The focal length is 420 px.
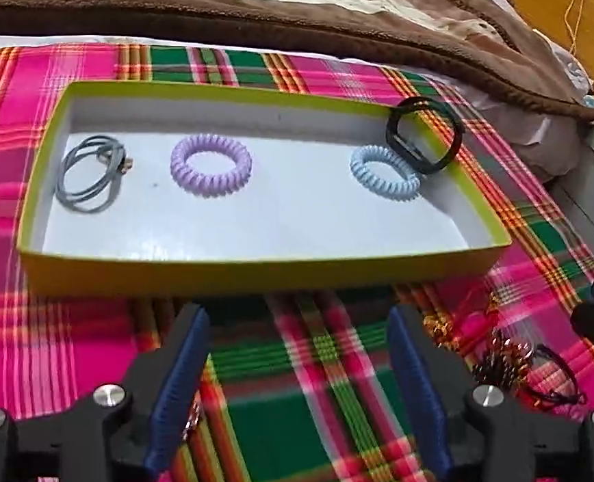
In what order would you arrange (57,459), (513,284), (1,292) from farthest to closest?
1. (513,284)
2. (1,292)
3. (57,459)

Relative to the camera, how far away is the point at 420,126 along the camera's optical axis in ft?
1.083

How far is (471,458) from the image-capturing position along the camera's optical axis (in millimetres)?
67

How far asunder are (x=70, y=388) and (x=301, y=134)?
0.240 metres

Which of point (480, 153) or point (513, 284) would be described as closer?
point (513, 284)

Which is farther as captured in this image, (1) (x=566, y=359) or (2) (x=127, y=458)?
(1) (x=566, y=359)

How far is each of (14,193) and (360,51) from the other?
19.89 inches

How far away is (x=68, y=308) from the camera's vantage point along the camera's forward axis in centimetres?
17.4

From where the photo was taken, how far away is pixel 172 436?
3.18 inches

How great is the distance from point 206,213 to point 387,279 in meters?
0.109

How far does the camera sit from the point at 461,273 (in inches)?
9.96

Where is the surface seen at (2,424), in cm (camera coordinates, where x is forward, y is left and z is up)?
(6.4, 5.9, -3.9)

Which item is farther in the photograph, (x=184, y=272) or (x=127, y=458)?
(x=184, y=272)

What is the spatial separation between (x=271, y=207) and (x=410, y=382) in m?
0.172

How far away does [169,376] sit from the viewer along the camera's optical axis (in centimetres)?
8.8

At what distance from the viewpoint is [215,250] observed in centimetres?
22.1

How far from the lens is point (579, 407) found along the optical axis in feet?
0.697

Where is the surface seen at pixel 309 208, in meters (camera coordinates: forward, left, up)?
(0.264, -0.008, 0.020)

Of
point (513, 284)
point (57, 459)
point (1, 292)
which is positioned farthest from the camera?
point (513, 284)

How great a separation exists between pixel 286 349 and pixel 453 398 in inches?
4.85

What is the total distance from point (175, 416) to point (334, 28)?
0.578 metres

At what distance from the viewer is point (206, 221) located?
0.761 ft

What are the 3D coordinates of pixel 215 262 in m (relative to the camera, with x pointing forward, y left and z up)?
(0.178, 0.035, -0.009)
